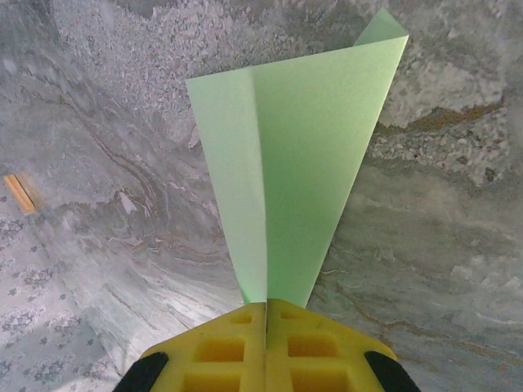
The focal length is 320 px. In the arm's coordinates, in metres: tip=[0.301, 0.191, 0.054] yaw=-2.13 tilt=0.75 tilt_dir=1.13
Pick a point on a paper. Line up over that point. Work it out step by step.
Paper: at (286, 126)
Spot straight below the gripper: (337, 251)
Error right in the picture ≈ -0.019 m
Error up in the picture ≈ 0.046 m
Picture right, in the arm's axes = (cos(yaw), sin(yaw)) = (cos(-2.13), sin(-2.13)) = (-0.531, -0.848)
Picture up, in the arm's axes = (-sin(yaw), cos(yaw)) = (0.848, -0.531)
Move = error right × picture right + error up × picture up = -0.019 × (-0.531, -0.848) + 0.046 × (0.848, -0.531) = (0.049, -0.008) m
Goal = tip + move = (0.301, 0.191) + (0.049, -0.008) = (0.350, 0.183) m
Length of the move = √(0.049² + (-0.008)²) = 0.050 m
Already lined up (within 0.02 m)? 0.050 ≥ 0.02, so no
